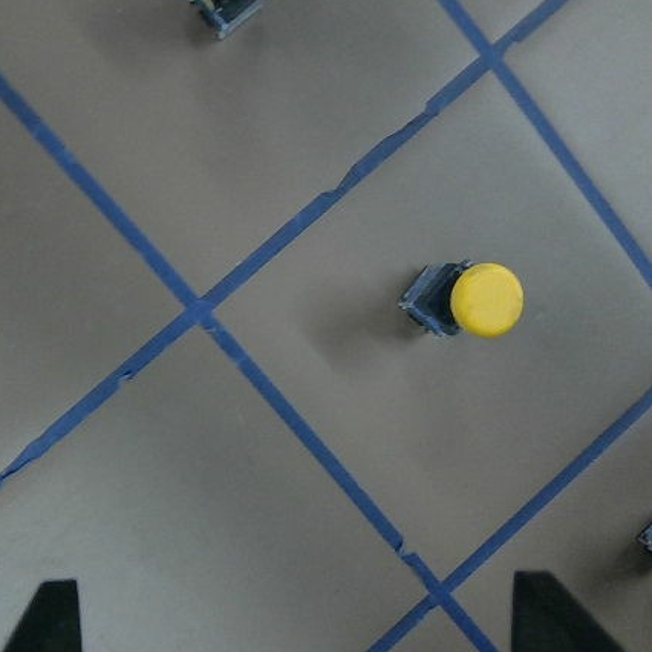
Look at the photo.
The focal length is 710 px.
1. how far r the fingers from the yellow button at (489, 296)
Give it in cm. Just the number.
24
